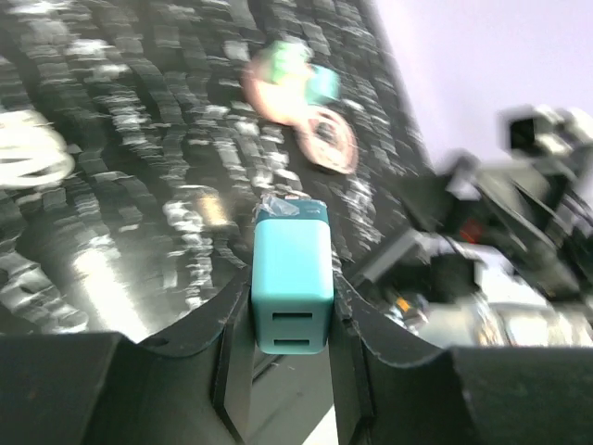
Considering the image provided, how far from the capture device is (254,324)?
0.402ft

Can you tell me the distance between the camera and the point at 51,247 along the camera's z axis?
0.335 m

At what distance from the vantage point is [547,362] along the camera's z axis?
0.106ft

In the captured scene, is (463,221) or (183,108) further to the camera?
(183,108)

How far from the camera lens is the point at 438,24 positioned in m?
0.712

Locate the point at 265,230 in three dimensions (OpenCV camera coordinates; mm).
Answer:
(-11, 2, 125)

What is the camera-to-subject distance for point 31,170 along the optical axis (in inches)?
12.24

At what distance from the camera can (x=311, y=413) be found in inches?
19.96

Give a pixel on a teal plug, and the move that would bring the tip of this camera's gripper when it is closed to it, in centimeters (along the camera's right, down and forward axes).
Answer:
(292, 278), offset (0.0, -0.3, -3.5)

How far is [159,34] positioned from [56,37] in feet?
0.365

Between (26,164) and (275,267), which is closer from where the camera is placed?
(275,267)

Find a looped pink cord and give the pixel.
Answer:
[326, 140]

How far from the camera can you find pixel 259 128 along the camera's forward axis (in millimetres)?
506

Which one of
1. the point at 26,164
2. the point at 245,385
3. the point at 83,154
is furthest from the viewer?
the point at 83,154

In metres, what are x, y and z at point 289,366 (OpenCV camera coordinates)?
(-0.011, 0.193, 0.494)

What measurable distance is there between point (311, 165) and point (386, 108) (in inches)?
10.02

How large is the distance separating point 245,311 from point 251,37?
506mm

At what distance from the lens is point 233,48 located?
493 mm

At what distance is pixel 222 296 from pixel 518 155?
14.78 inches
